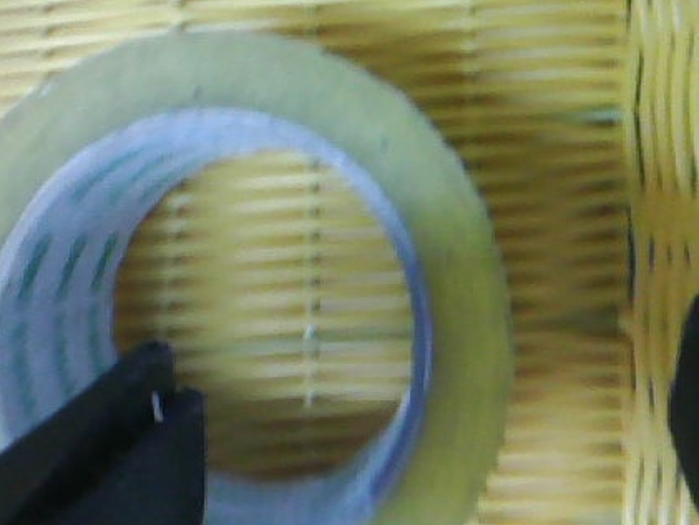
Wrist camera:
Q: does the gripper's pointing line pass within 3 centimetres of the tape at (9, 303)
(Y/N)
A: N
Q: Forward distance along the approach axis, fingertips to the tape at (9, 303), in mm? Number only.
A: 35
